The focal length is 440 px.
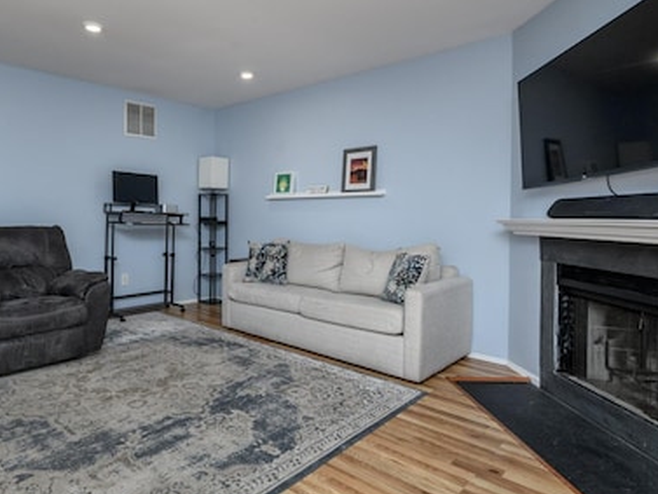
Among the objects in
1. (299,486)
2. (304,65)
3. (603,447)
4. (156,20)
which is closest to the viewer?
(299,486)

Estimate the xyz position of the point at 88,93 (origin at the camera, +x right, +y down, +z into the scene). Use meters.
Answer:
(-2.49, -1.58, 4.15)

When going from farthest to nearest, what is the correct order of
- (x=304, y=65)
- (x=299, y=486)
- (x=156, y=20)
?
1. (x=304, y=65)
2. (x=156, y=20)
3. (x=299, y=486)

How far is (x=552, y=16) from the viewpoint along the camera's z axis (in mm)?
2964

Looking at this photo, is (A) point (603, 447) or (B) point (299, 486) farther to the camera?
(A) point (603, 447)

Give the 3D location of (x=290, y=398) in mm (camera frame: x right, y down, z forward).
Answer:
(-251, 880, 2658)

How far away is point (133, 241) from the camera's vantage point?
4733 millimetres

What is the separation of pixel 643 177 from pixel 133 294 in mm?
4432

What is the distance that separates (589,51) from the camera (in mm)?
2446

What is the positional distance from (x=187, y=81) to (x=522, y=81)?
3016 mm

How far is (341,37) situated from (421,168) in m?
1.27

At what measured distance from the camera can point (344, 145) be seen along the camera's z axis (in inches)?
172

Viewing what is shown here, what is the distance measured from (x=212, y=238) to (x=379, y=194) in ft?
8.02

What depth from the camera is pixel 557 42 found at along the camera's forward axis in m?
2.93

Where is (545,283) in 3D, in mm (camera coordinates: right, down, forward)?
(1325, 216, 3085)

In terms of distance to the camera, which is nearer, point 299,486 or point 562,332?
point 299,486

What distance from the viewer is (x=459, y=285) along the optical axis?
138 inches

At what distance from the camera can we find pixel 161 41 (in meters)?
3.20

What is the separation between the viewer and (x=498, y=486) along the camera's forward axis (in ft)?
6.56

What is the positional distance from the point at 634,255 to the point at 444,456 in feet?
4.40

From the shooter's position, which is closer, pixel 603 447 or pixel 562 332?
pixel 603 447

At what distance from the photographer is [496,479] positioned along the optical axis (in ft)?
6.72

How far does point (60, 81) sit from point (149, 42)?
1.42 meters
